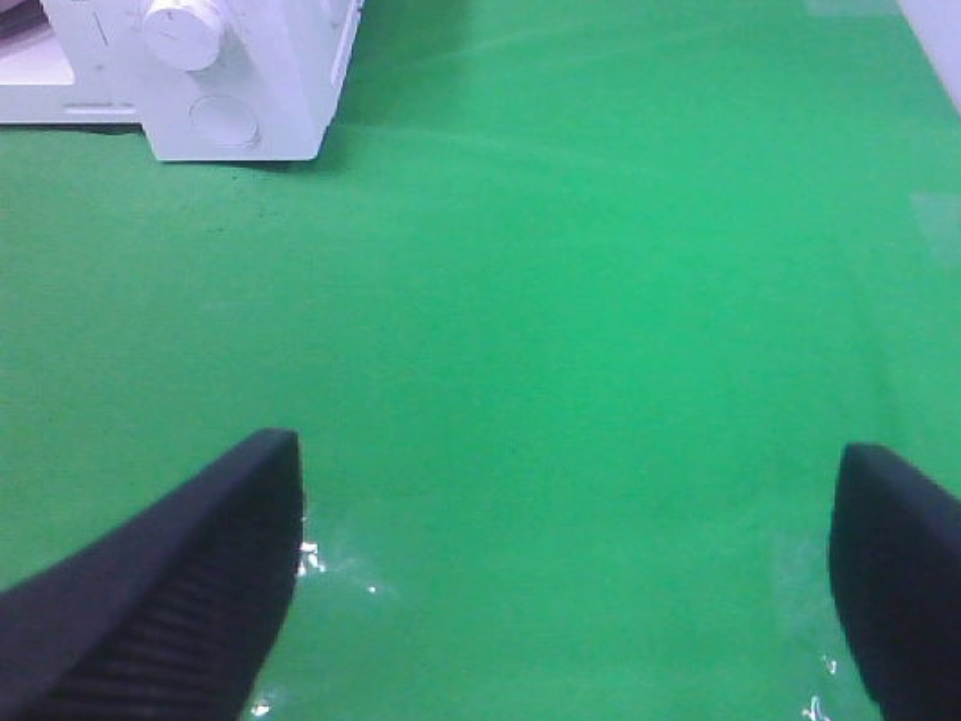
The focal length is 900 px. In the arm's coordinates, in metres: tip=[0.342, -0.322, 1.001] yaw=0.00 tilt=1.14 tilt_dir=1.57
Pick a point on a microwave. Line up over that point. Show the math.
Microwave: at (183, 0)
Spot straight below the gripper: below the image
Gap right in the image: about -0.182 m
Gap up in the image: about 0.334 m
Image right, in the arm's axes = (cos(yaw), sin(yaw)) = (cos(0.00), sin(0.00)) = (1.000, 0.000)
Image up, in the arm's axes = (-sin(yaw), cos(yaw)) = (0.000, 1.000)
Move = gap right * image right + gap up * image up = -0.182 * (1.000, 0.000) + 0.334 * (0.000, 1.000) = (-0.182, 0.334) m
Goal = tip + move = (0.342, -0.322) + (-0.182, 0.334) = (0.160, 0.012) m
Distance to move = sqrt((-0.182)^2 + 0.334^2) = 0.380 m
Lined up already (within 0.02 m)? 0.380 >= 0.02, so no
